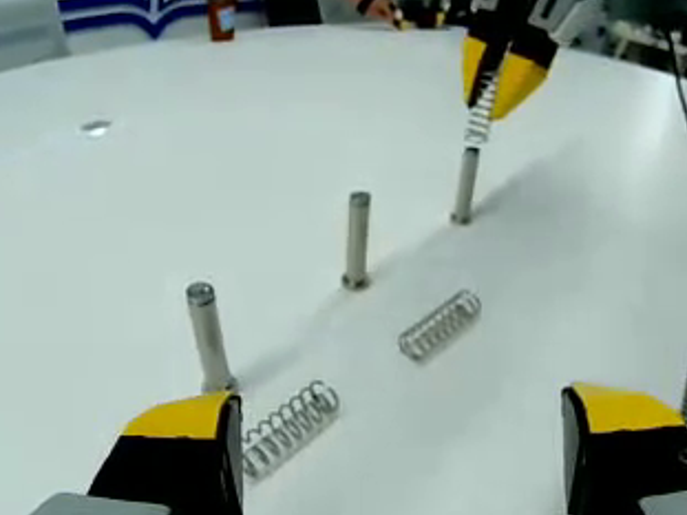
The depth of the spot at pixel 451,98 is 648 millimetres.
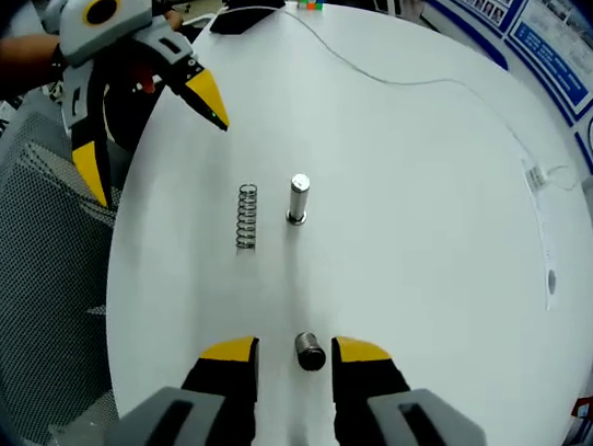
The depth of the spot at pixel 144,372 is 140 millimetres.
